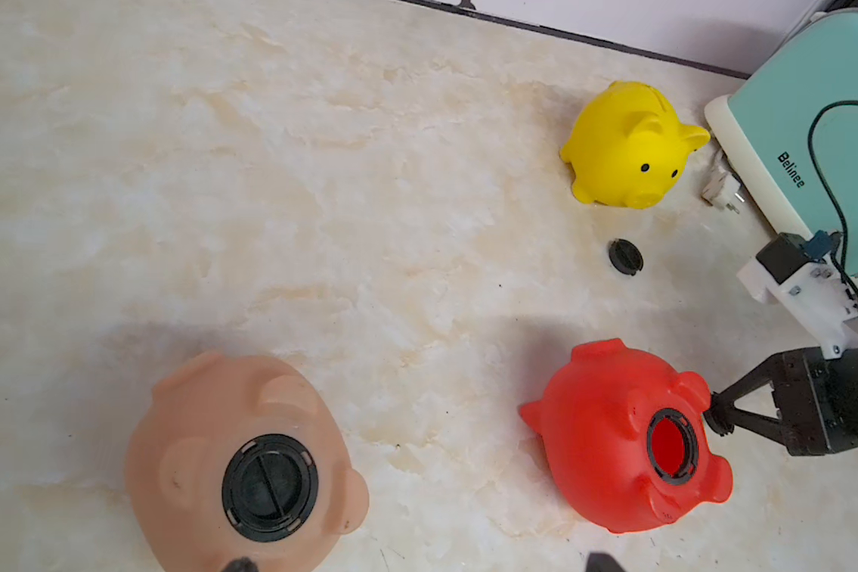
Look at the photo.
Does sliding the peach piggy bank located at [246, 481] across to the yellow piggy bank located at [629, 147] bring it closer to the camera or take it farther from the camera?
=> farther
In comparison with the peach piggy bank located at [246, 481], is the yellow piggy bank located at [629, 147] positioned left or right in the photo?
=> right
In this gripper camera view, is the red piggy bank located at [618, 408] too wide to fit between fingers that open to 21cm? Yes or no?
=> no
